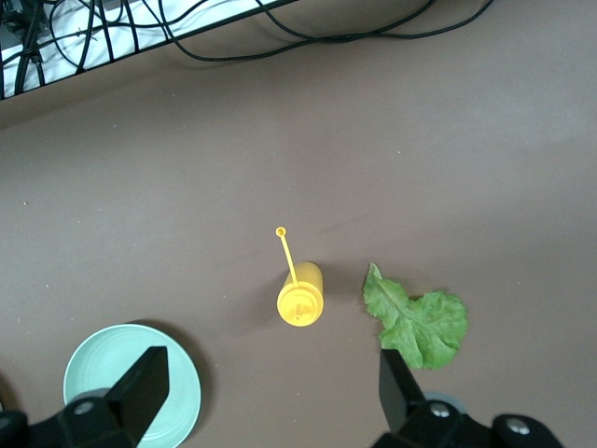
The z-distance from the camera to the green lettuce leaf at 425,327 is 492 millimetres.
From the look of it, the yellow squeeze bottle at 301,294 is 360 millimetres from the camera.
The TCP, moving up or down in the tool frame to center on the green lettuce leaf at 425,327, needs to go 117 millimetres down.
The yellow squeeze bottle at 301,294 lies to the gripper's right.
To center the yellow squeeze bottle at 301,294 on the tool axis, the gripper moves 13 millimetres to the right and 31 millimetres down.
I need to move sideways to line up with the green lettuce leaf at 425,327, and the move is 184 millimetres to the right.
